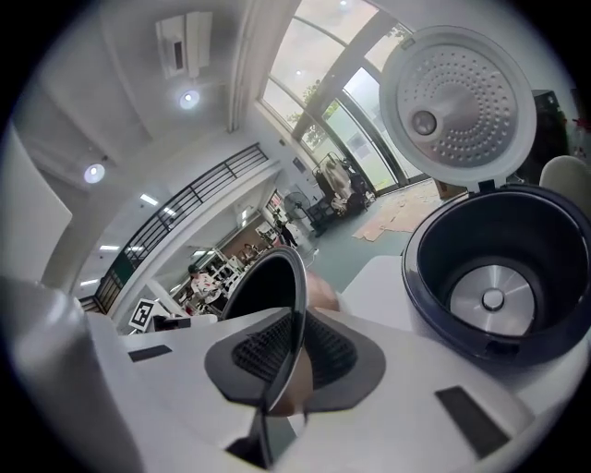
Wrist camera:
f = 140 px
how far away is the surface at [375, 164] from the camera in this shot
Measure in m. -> 2.716 m.
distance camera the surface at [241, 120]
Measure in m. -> That's 3.977 m.
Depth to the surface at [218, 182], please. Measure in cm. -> I'd estimate 408.1 cm.
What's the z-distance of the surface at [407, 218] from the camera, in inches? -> Approximately 69.5 in.
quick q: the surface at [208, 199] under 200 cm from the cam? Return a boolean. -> false
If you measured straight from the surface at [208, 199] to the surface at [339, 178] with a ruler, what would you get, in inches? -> That's roughly 151.9 in.
